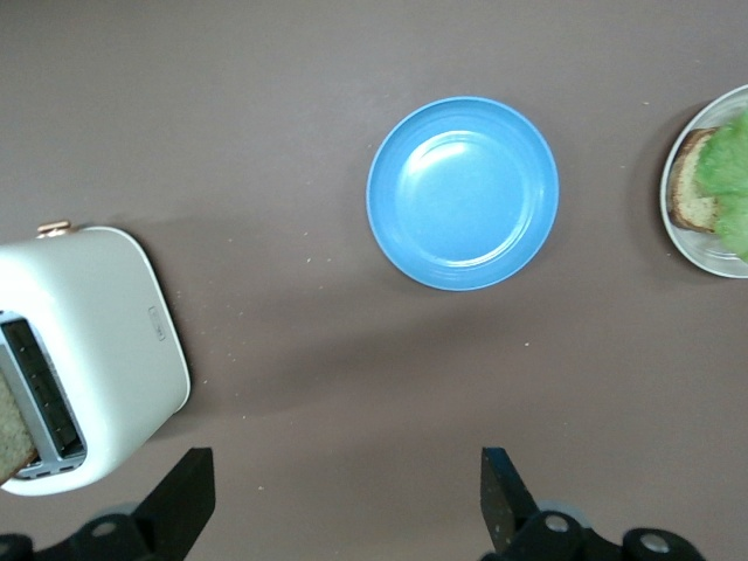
### If the gripper sweeps from the far left of the camera view to the far right, does it pass the toaster before or after passing its current position?
Before

### If I widen the canvas only on the side opposite where the toaster lies relative to the gripper, do I extend the left or right edge?
Right

